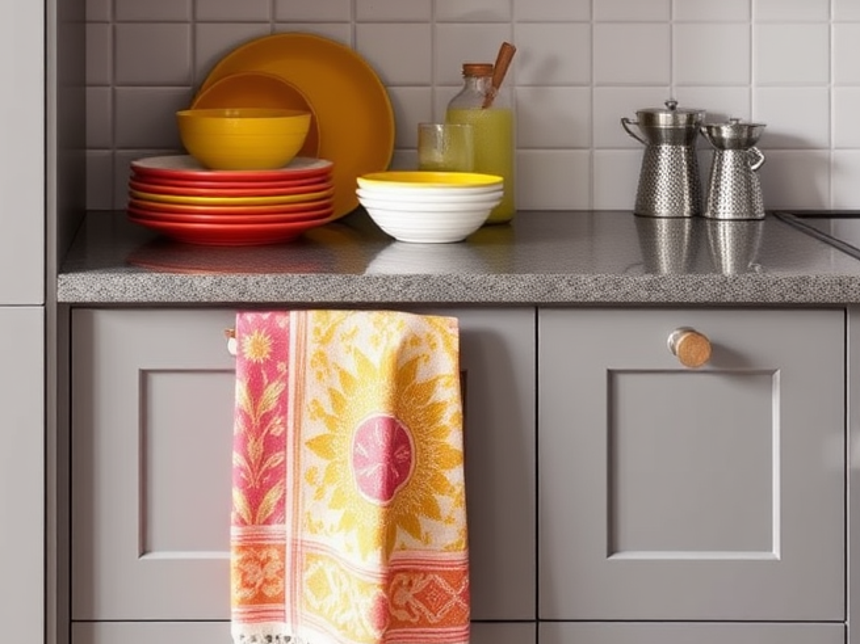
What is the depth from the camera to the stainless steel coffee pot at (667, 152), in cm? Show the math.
Opposite edges: (669, 99), (669, 218)
Real span across the line of sight ≈ 18.9 cm
Span in pixels = 218 − 99 = 119 px
Focal length ≈ 1560 px
Distance = focal length × real span ÷ span in pixels = 1560 × 18.9 ÷ 119 = 247.8 cm
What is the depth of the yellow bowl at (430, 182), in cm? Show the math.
Opposite edges: (357, 177), (503, 184)
Real span across the line of sight ≈ 21.8 cm
Span in pixels = √((503 − 357)² + (184 − 177)²) = 146 px
Distance = focal length × real span ÷ span in pixels = 1560 × 21.8 ÷ 146 = 232.9 cm
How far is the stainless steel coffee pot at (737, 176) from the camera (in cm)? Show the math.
Opposite edges: (733, 119), (734, 220)
Real span across the line of sight ≈ 15.9 cm
Span in pixels = √((734 − 733)² + (220 − 119)²) = 101 px
Distance = focal length × real span ÷ span in pixels = 1560 × 15.9 ÷ 101 = 245.6 cm
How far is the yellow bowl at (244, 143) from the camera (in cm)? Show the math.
Opposite edges: (179, 132), (309, 132)
Real span across the line of sight ≈ 19.4 cm
Span in pixels = 309 − 179 = 130 px
Distance = focal length × real span ÷ span in pixels = 1560 × 19.4 ÷ 130 = 232.8 cm
